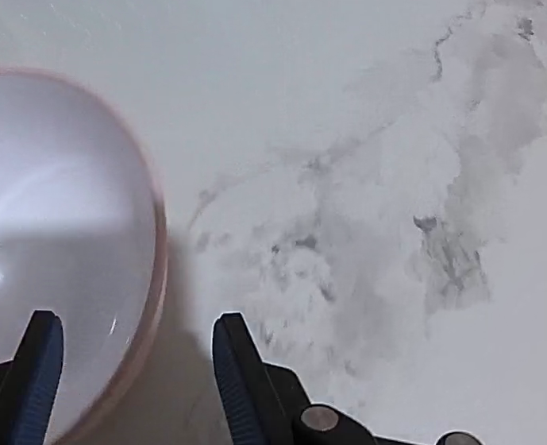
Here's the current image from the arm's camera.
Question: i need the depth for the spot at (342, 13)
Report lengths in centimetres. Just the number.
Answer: 27.8

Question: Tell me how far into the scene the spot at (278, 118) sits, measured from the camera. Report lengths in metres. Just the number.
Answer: 0.246

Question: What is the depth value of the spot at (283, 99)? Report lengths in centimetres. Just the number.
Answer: 25.1

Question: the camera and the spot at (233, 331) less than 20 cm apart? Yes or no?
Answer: Yes

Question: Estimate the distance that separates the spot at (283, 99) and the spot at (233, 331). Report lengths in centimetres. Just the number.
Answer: 16.9

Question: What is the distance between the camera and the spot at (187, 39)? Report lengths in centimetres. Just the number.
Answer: 27.0

